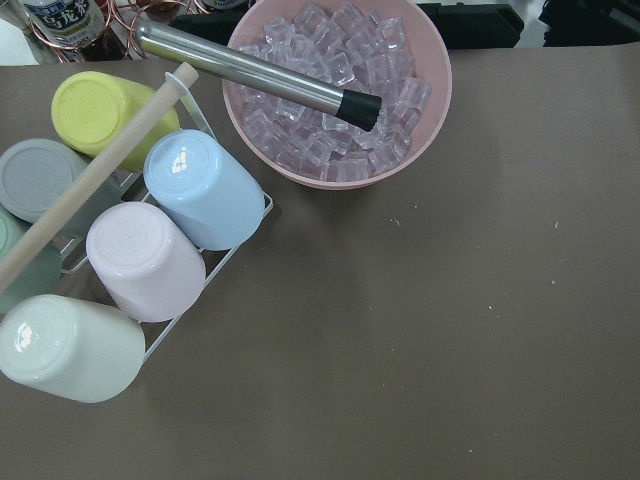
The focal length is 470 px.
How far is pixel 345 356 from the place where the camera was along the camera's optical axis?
0.452m

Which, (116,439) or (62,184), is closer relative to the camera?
(62,184)

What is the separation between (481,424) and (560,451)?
7.9cm

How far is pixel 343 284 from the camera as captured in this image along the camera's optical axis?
0.464 metres

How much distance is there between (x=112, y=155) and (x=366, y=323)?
27.4cm

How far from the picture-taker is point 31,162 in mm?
312

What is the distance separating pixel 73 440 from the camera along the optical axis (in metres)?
0.430

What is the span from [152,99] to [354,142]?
194mm

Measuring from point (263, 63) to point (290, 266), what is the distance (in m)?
0.191

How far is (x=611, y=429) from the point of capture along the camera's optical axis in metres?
0.446

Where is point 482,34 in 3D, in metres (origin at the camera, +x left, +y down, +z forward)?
(-0.175, -0.225, 0.502)

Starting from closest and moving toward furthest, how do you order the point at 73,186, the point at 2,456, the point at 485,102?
the point at 73,186
the point at 2,456
the point at 485,102

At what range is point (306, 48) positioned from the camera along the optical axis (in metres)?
0.429

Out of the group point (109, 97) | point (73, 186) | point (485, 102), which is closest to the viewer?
point (73, 186)

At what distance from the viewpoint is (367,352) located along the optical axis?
453 millimetres

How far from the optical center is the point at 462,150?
1.619 ft

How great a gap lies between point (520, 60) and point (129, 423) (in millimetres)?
551

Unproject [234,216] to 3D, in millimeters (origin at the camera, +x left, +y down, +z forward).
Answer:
(65, -20, 350)

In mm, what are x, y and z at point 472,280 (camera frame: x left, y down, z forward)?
(-153, 38, 468)

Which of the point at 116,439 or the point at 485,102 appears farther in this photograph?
the point at 485,102

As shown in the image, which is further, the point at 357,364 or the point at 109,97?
the point at 357,364

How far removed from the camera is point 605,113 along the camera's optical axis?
50.5 cm

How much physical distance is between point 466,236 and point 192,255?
27.7 centimetres
